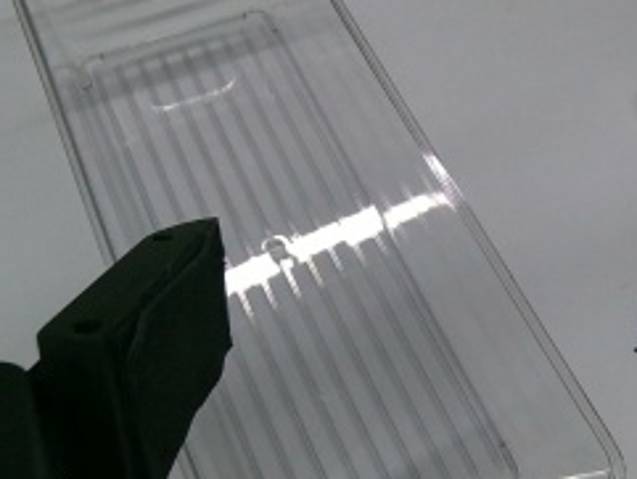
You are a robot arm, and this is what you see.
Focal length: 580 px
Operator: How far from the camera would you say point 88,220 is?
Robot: 0.248 metres
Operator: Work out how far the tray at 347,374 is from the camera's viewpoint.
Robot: 0.221 metres
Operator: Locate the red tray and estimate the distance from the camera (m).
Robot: not visible
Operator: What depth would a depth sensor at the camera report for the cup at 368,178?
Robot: no cup in view
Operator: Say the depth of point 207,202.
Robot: 0.251 metres
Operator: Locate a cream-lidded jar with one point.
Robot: not in view
